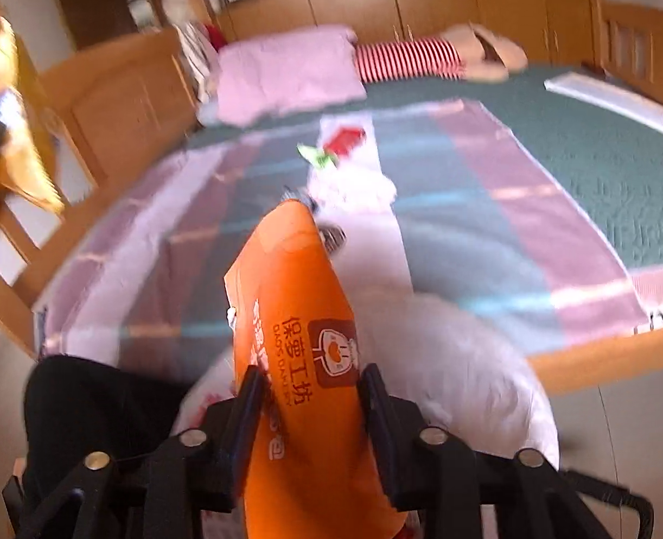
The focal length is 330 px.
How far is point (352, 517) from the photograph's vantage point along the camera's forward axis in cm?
8.4

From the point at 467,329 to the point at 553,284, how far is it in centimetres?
17.9

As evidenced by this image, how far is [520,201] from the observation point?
0.429 meters

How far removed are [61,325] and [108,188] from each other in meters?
0.425

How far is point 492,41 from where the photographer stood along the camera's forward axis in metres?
0.929

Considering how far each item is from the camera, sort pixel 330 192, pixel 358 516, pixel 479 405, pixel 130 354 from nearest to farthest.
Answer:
pixel 358 516
pixel 479 405
pixel 130 354
pixel 330 192

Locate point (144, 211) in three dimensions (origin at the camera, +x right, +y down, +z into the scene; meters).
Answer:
(-0.431, -0.140, 0.682)

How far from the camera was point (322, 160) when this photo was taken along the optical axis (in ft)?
1.838

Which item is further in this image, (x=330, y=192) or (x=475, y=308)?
(x=330, y=192)

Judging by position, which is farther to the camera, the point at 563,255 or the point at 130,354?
the point at 130,354

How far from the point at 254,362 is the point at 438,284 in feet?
0.905

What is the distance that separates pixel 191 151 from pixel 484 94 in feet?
2.998

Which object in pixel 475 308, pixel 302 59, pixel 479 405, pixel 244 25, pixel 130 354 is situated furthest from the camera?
pixel 244 25

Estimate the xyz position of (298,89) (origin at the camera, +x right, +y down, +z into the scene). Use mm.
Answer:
(-98, -573, 952)

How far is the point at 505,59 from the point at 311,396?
1.343m

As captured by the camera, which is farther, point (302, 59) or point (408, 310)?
point (302, 59)

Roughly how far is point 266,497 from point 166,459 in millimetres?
47

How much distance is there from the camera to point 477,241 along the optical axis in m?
0.389

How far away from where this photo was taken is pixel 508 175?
48.5 centimetres

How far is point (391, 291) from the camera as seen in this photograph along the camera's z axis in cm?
36.2

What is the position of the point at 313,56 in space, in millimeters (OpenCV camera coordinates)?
(-54, -738, 986)

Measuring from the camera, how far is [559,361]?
269 millimetres

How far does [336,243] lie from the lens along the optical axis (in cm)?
44.1
